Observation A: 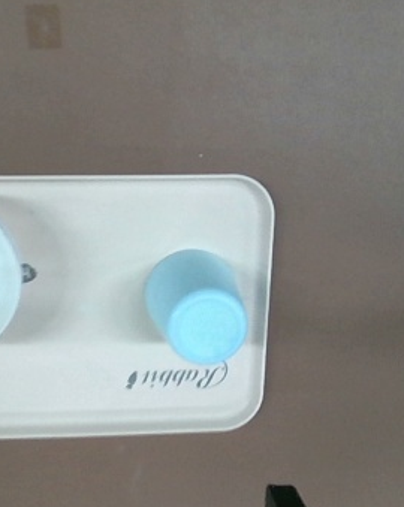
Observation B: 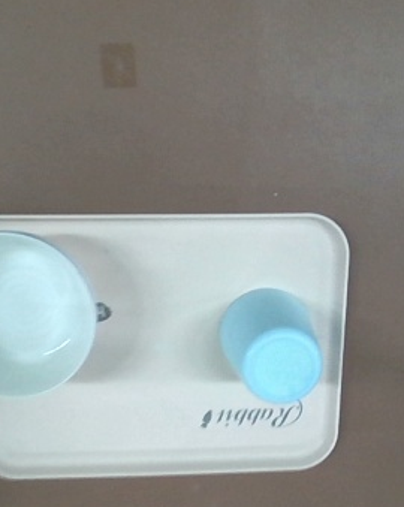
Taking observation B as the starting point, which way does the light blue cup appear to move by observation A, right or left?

left

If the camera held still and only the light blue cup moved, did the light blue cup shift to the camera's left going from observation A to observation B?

no

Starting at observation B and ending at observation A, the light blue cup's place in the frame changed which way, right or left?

left

